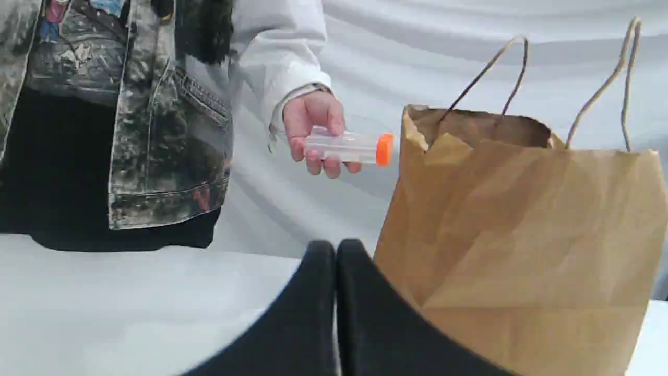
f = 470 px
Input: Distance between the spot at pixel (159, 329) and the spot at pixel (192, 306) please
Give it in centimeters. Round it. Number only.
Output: 6
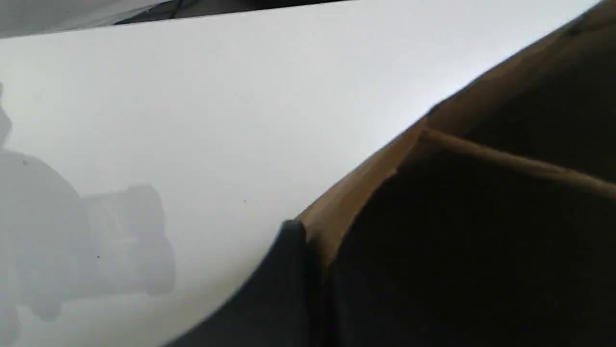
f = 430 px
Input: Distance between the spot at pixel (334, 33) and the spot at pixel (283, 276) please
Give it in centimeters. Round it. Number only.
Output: 39
